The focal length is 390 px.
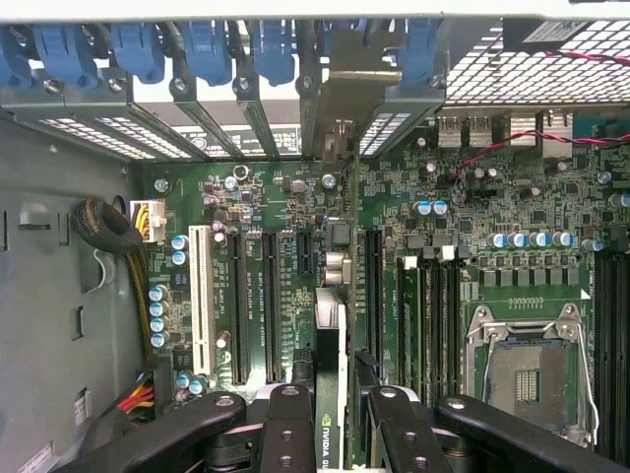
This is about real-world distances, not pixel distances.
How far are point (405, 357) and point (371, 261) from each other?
6.2 cm

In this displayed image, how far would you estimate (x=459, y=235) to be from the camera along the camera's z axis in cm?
23.6

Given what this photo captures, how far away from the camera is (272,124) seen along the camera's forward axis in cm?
15.9

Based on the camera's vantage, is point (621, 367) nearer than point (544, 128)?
No

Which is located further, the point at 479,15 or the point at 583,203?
the point at 583,203

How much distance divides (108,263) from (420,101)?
0.543 feet

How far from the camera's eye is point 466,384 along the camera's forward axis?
0.238m

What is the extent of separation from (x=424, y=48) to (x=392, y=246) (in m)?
0.138

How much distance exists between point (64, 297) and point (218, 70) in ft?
0.395

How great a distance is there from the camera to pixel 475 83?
6.58 inches

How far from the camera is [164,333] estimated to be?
23.0 centimetres

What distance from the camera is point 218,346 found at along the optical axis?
0.228 m

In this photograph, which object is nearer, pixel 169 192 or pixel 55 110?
pixel 55 110

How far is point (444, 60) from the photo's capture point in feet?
0.409

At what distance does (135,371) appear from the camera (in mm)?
227

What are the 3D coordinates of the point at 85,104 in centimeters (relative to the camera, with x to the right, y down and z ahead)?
(-7.4, -4.4, 12.4)

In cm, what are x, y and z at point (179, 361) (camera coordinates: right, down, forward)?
(-8.1, 7.2, 23.2)
